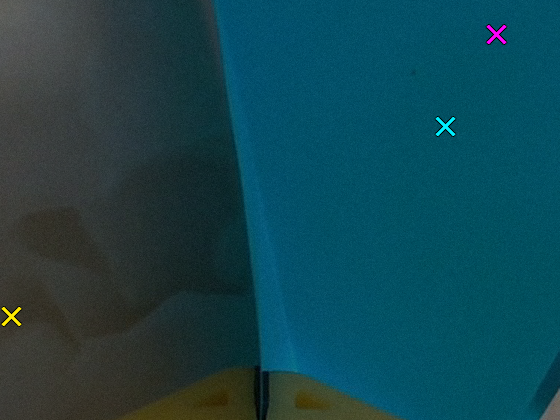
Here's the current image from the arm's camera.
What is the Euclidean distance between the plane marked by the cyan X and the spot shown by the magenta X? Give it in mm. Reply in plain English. The vector from the plane marked by the cyan X to the spot shown by the magenta X has a length of 15 millimetres.
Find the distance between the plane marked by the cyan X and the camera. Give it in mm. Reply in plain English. The plane marked by the cyan X has a depth from the camera of 91 millimetres.
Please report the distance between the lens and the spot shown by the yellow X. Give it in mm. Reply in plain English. The photo places the spot shown by the yellow X at a depth of 76 millimetres.
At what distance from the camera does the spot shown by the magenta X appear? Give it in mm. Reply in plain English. As far as I can tell, the spot shown by the magenta X is 86 millimetres from the camera.
